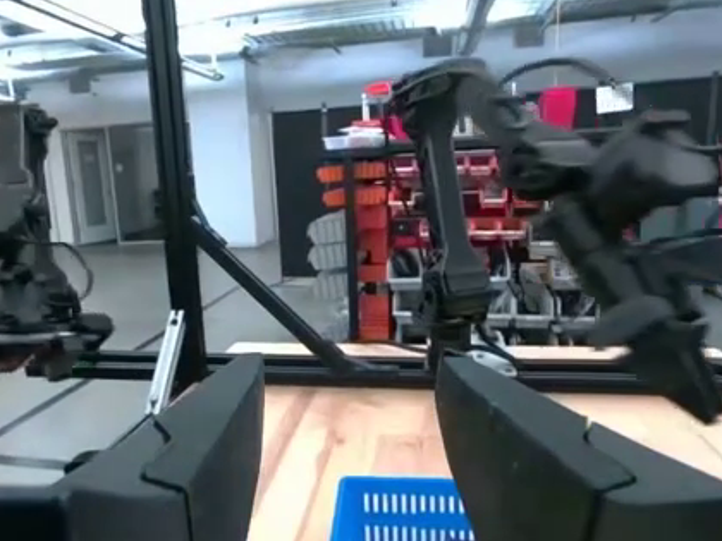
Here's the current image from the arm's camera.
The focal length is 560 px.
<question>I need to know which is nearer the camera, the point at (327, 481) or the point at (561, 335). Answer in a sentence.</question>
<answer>The point at (327, 481) is closer to the camera.</answer>
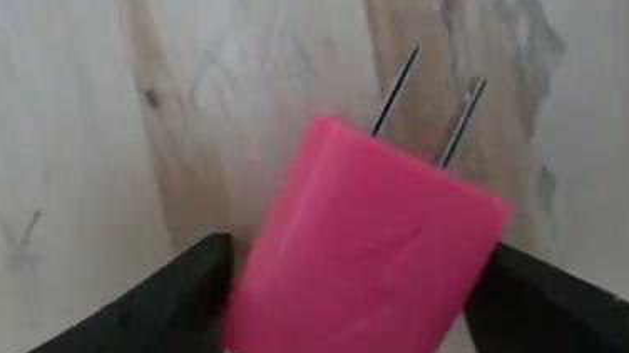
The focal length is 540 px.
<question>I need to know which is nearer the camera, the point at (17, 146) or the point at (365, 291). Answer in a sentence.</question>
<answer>The point at (365, 291) is closer to the camera.</answer>
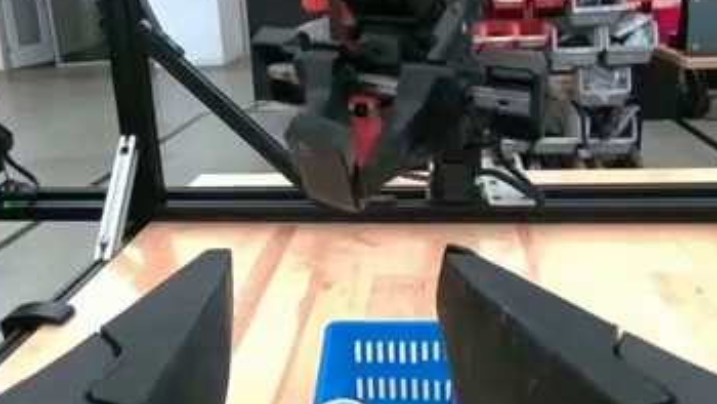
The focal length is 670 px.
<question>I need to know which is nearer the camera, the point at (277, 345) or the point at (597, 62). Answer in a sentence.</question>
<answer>The point at (277, 345) is closer to the camera.</answer>
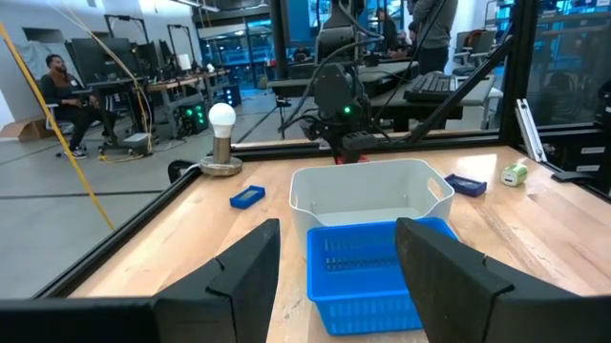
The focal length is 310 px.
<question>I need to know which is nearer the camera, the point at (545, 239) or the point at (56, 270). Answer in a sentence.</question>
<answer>The point at (545, 239) is closer to the camera.</answer>
